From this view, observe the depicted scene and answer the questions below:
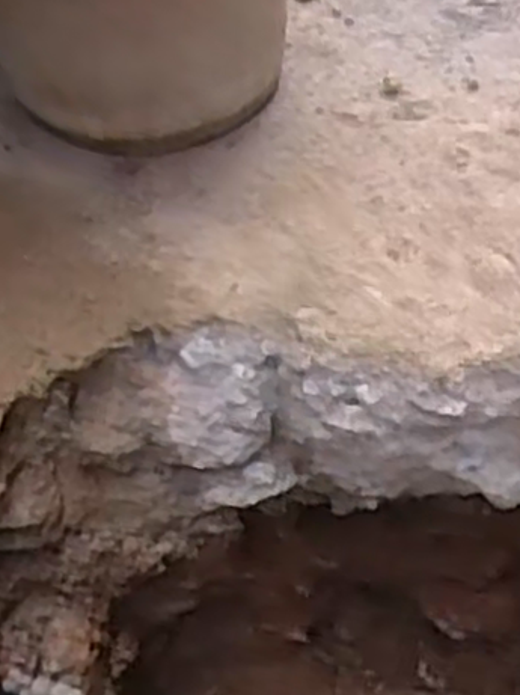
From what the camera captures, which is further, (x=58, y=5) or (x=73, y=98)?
(x=73, y=98)

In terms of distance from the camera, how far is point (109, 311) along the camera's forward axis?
54.3cm

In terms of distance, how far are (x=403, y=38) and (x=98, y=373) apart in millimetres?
308

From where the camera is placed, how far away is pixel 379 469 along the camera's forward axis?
0.551m

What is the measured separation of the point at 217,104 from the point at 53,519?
0.240 m

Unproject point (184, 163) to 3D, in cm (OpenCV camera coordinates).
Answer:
(-4.3, -10.5, 62.2)

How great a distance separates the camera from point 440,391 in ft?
1.658

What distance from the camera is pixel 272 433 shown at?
21.75 inches

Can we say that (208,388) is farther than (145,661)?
No

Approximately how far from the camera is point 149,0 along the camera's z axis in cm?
52.2

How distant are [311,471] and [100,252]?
15.7 cm

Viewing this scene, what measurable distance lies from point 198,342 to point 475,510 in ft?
0.584

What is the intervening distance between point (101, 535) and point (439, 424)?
187 millimetres

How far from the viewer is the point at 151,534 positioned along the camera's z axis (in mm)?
584

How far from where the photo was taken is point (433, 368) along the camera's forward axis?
0.505 meters

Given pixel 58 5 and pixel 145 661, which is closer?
pixel 58 5

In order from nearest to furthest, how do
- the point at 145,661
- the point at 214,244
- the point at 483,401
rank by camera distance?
the point at 483,401, the point at 214,244, the point at 145,661

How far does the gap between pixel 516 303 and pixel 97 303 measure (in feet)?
0.671

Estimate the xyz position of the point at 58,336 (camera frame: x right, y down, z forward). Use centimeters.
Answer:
(-9.7, -0.6, 53.6)

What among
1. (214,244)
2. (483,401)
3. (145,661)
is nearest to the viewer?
(483,401)

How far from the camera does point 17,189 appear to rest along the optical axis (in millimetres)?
605

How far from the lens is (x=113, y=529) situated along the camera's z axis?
1.900 feet

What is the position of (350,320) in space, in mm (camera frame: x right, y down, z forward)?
(43, -13, 524)
